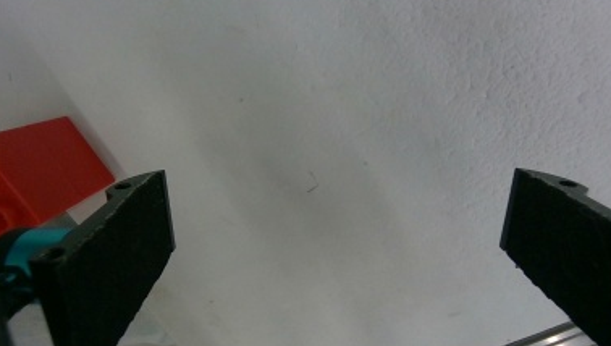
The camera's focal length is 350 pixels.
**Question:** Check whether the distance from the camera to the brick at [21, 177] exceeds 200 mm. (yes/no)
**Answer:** No.

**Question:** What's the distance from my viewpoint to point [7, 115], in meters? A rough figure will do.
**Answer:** 0.14 m.

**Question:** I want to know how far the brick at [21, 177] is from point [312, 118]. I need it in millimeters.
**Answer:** 95 mm.

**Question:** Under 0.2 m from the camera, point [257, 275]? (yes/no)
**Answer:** Yes.

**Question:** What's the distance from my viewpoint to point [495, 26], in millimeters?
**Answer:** 115 mm.

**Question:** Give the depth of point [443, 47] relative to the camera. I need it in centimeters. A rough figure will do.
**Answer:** 12 cm.

